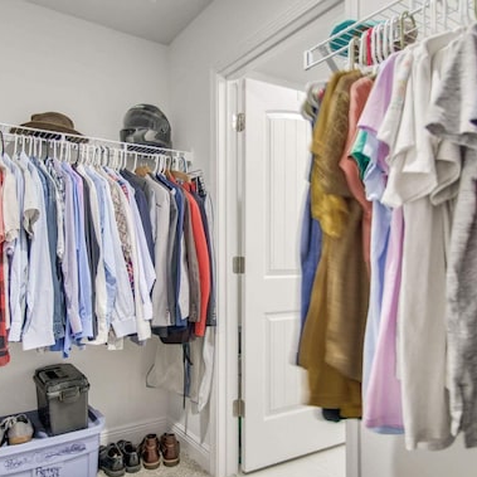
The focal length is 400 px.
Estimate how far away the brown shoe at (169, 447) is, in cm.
237.6
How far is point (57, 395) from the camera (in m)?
2.053
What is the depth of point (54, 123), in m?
2.055
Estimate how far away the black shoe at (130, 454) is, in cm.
228.1
